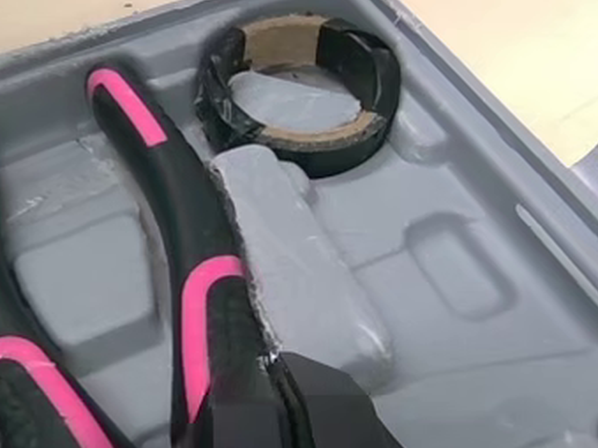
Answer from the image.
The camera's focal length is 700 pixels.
<question>how wide would u say the black tape roll is
Use millimetres.</question>
<answer>It measures about 44 mm.</answer>
<question>How far does the black tape roll lie from the point of view of this shot, in millimetres?</question>
<answer>About 156 mm.</answer>
